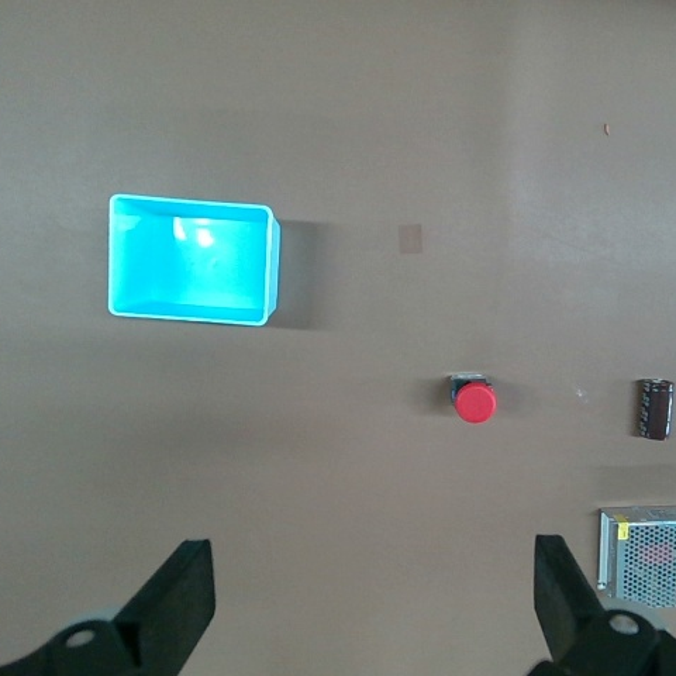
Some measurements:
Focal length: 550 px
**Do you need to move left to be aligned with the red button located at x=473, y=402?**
No.

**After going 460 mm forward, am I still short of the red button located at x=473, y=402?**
No.

